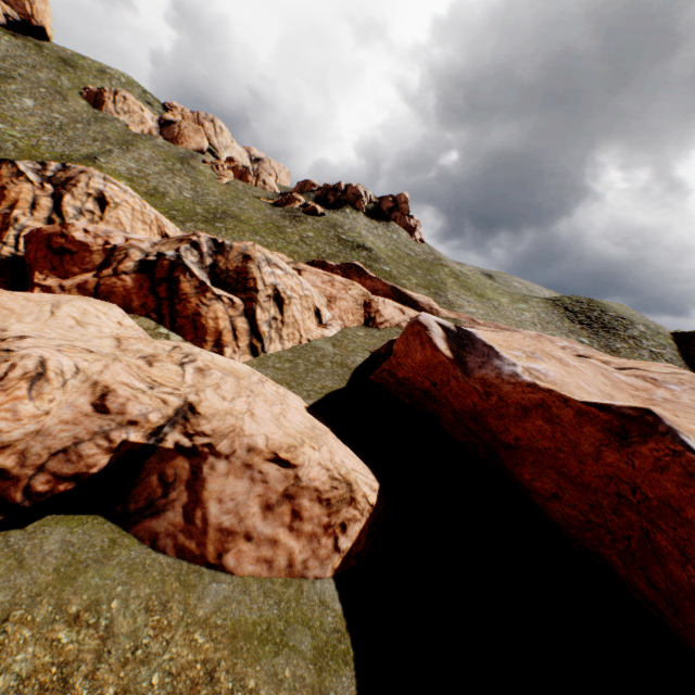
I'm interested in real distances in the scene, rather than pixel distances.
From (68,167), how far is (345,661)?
3771cm

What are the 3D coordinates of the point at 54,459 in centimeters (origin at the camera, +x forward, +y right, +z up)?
(1014, -854, -328)

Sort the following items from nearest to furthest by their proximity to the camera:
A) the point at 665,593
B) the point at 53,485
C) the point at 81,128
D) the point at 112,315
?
the point at 53,485, the point at 665,593, the point at 112,315, the point at 81,128

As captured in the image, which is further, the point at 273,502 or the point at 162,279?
the point at 162,279

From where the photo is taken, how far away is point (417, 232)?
74812mm

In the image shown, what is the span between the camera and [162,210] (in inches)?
1806

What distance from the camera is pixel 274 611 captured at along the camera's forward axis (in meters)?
9.67

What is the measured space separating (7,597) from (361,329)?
2515 cm

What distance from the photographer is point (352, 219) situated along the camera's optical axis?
67.2 meters

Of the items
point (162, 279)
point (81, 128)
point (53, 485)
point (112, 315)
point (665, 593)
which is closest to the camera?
point (53, 485)

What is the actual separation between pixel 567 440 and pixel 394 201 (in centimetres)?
7183

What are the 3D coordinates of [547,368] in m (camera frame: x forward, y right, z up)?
(14.91, 8.59, -0.91)

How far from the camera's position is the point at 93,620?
28.0ft

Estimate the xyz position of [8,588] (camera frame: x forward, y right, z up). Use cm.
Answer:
(854, -834, -591)

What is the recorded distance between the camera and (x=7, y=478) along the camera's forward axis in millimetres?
9594

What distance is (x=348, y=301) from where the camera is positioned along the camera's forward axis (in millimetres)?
31281

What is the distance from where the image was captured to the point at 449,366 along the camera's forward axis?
55.3ft

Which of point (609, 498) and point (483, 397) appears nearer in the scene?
point (609, 498)

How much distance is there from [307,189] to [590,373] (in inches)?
2945

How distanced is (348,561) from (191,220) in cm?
4529

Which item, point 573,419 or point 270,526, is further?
point 573,419

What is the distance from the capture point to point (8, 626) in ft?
26.2

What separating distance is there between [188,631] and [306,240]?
49.6 metres
